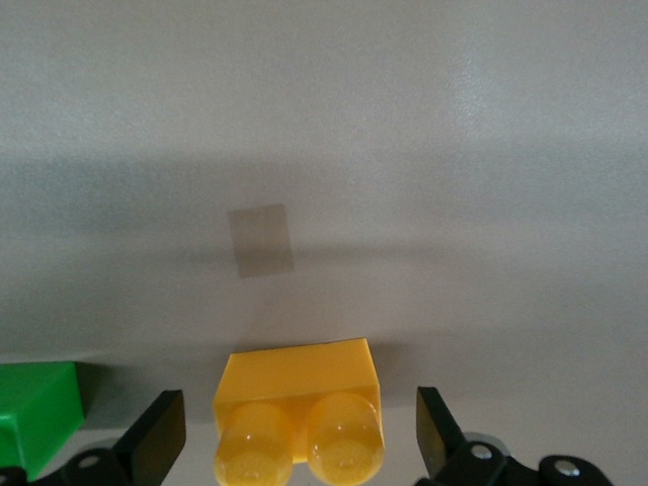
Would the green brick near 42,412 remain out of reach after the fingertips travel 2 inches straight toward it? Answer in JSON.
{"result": true}

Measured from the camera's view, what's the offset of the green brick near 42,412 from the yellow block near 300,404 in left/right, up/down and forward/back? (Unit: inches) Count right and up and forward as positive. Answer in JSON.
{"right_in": -4.1, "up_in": -0.2, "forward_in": 0.2}

